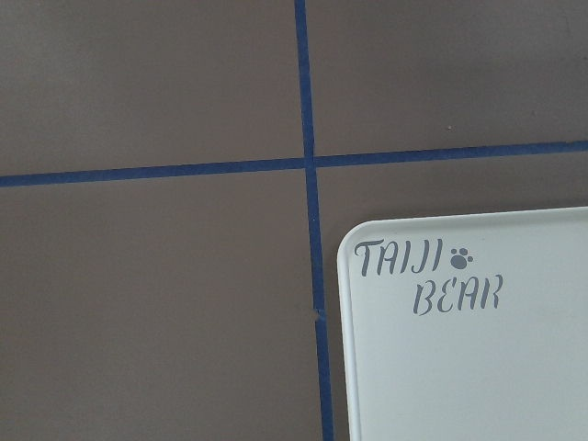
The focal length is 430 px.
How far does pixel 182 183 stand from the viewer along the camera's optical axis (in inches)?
15.11

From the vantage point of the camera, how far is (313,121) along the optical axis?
1.271 feet

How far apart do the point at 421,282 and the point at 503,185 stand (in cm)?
11.5

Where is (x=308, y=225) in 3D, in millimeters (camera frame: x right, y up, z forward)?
(12, -2, 383)

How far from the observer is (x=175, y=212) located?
0.383 metres

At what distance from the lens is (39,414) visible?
373 mm

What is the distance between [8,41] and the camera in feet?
1.277

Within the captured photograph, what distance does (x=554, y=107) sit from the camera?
38.9 cm

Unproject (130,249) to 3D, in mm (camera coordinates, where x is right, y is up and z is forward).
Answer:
(-146, -24, 381)

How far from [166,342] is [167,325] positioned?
1.4 centimetres

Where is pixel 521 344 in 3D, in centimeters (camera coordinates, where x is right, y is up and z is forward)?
(20.1, -10.8, 37.7)

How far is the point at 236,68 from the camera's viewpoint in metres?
0.389

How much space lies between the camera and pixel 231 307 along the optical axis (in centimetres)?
37.9

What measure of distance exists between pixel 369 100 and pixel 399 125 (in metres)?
0.035

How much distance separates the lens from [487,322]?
37.8 centimetres

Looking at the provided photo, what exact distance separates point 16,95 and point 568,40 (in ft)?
1.669

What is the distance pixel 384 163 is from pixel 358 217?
54mm

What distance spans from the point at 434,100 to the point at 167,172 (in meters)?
0.250
